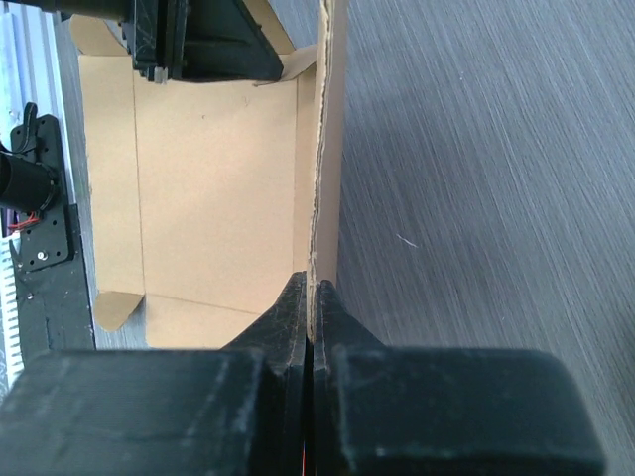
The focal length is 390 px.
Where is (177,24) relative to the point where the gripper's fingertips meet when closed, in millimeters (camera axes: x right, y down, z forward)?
(-72, -131, 55)

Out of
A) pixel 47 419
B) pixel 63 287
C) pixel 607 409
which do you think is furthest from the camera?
pixel 63 287

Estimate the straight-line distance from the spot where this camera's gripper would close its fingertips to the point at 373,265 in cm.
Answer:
24.5

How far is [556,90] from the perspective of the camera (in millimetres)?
369

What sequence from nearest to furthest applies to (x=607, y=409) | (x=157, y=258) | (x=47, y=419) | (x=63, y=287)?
1. (x=47, y=419)
2. (x=607, y=409)
3. (x=157, y=258)
4. (x=63, y=287)

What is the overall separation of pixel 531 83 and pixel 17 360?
65.5 centimetres

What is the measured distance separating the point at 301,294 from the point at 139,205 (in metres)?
0.327

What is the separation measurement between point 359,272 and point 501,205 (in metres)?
0.149

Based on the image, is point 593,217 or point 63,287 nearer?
point 593,217

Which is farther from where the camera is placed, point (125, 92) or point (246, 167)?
point (125, 92)

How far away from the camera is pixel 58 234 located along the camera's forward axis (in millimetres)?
473

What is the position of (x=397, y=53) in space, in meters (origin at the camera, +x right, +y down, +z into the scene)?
(0.083, -0.197, 0.412)

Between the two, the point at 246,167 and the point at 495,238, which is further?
the point at 495,238

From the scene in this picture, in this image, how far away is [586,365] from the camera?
333 mm

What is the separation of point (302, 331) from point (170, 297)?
34.8cm

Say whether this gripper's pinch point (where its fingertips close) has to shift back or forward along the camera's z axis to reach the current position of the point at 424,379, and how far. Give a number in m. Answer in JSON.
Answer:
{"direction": "back", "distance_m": 0.116}

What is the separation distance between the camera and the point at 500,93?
1.250ft

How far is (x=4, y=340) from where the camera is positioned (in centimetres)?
47.8

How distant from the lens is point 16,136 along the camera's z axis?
1.678ft

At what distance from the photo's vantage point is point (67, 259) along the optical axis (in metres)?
0.468

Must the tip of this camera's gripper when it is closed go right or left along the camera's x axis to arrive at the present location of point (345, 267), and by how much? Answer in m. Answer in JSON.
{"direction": "right", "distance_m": 0.030}

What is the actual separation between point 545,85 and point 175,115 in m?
0.351

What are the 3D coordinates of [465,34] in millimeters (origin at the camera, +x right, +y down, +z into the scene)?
(151, -210, 397)

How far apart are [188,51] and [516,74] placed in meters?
0.316

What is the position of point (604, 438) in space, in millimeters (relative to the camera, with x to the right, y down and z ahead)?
(240, 169, 323)

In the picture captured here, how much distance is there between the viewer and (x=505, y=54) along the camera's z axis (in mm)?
385

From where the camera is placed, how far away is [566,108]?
0.365m
